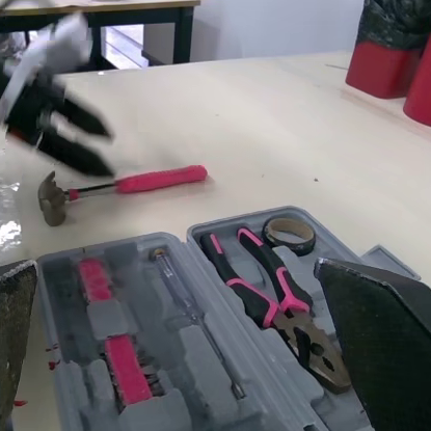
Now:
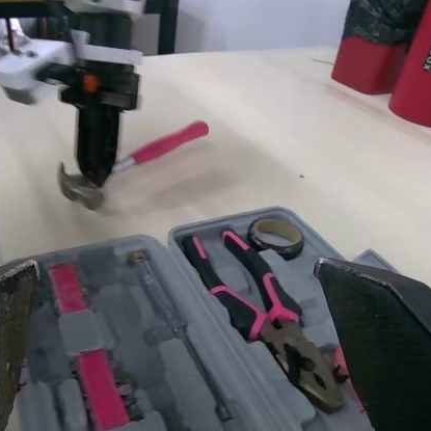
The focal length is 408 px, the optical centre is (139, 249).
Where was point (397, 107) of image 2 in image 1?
[411, 111]
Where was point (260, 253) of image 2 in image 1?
[273, 249]
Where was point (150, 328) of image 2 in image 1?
[170, 316]
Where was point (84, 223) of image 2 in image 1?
[107, 223]
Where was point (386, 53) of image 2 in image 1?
[400, 58]
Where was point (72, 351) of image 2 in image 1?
[100, 335]
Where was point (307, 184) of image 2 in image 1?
[320, 186]
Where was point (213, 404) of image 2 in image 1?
[229, 383]
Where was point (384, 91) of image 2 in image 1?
[399, 95]
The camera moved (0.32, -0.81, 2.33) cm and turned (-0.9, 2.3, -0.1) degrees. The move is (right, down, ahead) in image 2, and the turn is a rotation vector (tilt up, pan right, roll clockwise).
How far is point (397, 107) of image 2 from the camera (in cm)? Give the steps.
Match in image 1: (411, 111)
Lens distortion: too large to triangulate
Depth by eye ≈ 58.0 cm
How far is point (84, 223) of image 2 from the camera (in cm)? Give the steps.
Match in image 1: (107, 223)
Lens distortion: small
Without the rotation = (107, 223) rotated by (0.9, -2.3, 0.1) degrees = (90, 216)
Disparity in y = 216 - 223 = -7 px, too small to triangulate
Depth by eye ≈ 35.5 cm
